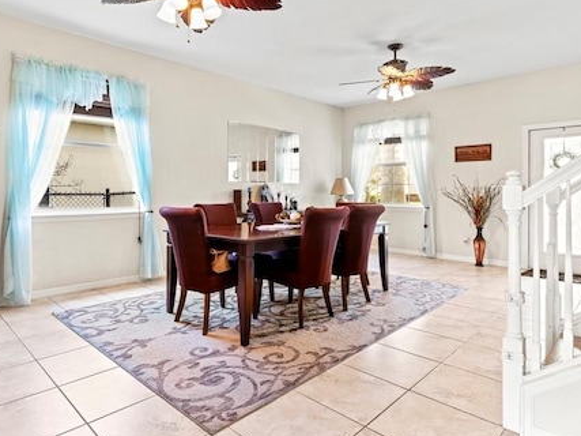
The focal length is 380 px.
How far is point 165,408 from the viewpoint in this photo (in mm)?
1896

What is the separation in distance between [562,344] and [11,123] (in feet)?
14.4

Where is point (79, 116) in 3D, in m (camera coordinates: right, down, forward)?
(-2.31, -1.11, 3.91)

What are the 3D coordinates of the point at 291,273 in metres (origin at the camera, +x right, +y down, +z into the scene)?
(0.00, 0.43, 3.04)

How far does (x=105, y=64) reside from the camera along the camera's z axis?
156 inches

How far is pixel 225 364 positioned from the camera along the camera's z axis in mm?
2362

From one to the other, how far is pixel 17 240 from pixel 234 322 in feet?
7.23

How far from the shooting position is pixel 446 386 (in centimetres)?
223

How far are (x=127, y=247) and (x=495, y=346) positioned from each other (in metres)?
3.72

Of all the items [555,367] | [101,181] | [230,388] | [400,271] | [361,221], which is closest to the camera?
[555,367]

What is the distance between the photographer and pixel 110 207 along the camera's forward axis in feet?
14.0

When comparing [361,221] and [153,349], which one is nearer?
[153,349]

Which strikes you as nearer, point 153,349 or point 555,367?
point 555,367

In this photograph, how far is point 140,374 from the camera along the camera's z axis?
221 cm

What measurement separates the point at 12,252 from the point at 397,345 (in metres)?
3.44

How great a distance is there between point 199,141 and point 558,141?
4797 mm

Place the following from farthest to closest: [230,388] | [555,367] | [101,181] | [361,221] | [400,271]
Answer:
[400,271] > [101,181] > [361,221] > [230,388] > [555,367]

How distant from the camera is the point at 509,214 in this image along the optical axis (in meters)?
1.80

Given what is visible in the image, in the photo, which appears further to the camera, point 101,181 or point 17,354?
point 101,181

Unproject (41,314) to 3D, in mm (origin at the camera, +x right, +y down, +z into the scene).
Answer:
(-2205, 843, 3221)

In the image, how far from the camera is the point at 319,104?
6.91 m

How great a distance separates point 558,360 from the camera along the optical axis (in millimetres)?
1931

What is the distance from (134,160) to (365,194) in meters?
4.34
